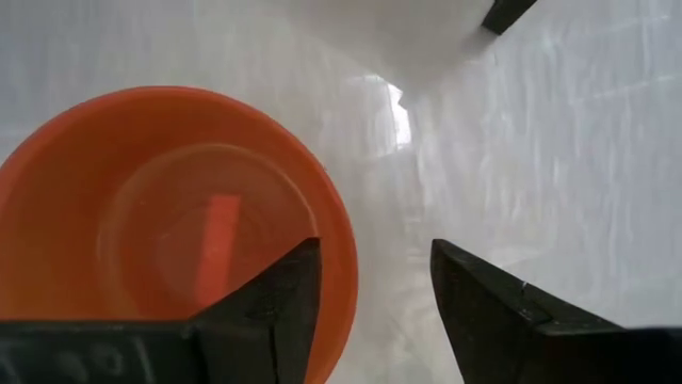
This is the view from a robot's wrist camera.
Query: Is it the point at (607, 229) or the point at (218, 141) that's closer to the camera?
Result: the point at (218, 141)
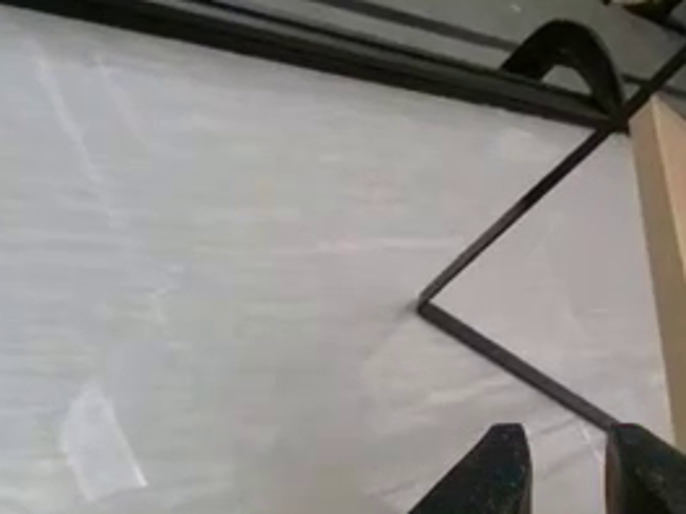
Query: Is it the point at (637, 234) or the point at (63, 502) that's closer to the camera?
Result: the point at (63, 502)
